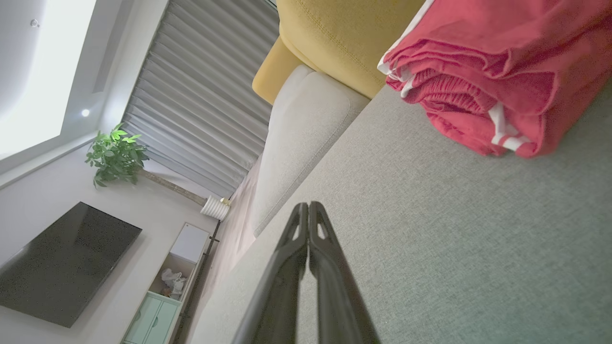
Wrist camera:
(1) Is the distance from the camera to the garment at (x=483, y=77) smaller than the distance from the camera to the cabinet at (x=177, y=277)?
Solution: yes
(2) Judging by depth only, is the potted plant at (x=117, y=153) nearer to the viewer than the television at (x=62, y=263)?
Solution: no
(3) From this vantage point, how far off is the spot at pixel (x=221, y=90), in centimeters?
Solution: 357.4 centimeters
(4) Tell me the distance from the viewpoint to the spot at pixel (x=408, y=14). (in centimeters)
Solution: 44.7 centimeters
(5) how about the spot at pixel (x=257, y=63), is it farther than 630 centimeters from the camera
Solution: no
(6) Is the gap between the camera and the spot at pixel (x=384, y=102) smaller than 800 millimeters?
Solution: yes
